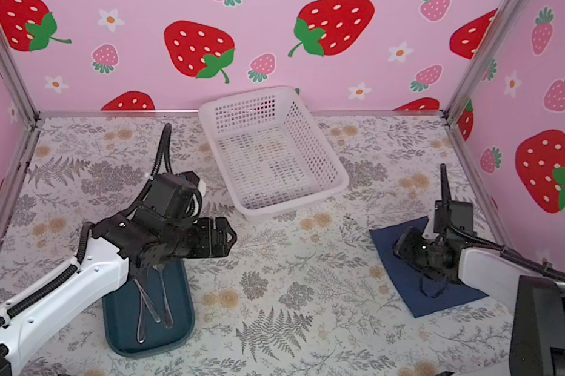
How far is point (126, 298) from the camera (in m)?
0.90
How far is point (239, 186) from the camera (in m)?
1.08
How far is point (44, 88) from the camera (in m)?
1.21
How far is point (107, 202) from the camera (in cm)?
105.7
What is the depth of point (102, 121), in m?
1.23
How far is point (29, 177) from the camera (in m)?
1.11
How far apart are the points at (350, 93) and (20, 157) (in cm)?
92.9
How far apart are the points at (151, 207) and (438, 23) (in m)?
0.86
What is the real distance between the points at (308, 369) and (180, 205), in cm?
42.8
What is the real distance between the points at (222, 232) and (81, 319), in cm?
37.7
